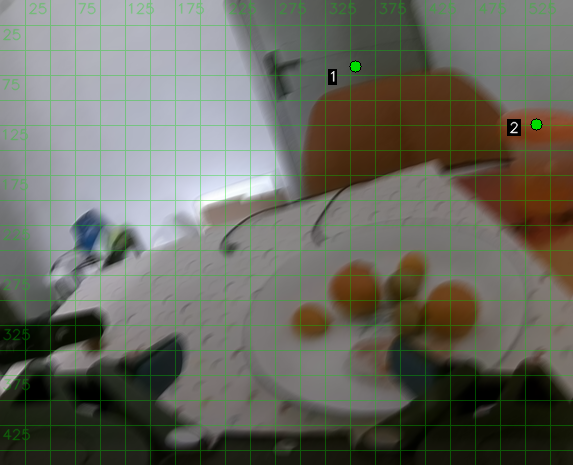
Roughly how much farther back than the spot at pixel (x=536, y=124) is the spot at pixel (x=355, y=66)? 120.2 cm
